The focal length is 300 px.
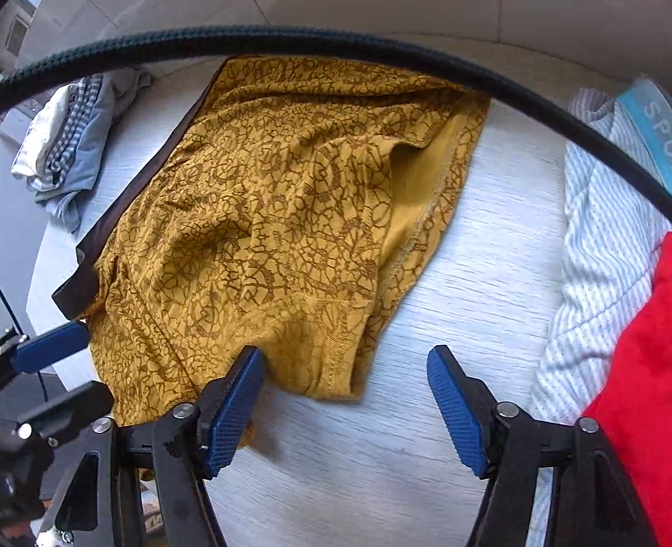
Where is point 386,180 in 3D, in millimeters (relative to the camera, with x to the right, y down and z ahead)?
(25, -47, 146)

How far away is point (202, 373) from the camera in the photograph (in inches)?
6.07

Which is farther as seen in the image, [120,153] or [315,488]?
[120,153]

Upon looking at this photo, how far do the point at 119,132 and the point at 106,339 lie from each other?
1.051ft

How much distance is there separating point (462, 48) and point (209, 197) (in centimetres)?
21.2

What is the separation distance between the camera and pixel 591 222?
0.340 ft

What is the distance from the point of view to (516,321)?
124mm

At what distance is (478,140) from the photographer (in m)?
0.148

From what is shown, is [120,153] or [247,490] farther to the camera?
[120,153]

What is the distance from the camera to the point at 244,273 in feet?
0.531

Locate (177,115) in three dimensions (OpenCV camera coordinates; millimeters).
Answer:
(-177, -173, 266)

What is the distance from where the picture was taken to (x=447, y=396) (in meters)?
0.093

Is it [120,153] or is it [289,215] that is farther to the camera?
[120,153]

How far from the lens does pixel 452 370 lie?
0.096m

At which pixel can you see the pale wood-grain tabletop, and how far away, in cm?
(483, 236), 13.8 cm

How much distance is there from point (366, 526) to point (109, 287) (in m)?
0.254

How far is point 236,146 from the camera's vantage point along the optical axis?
192mm

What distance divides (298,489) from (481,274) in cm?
15.3
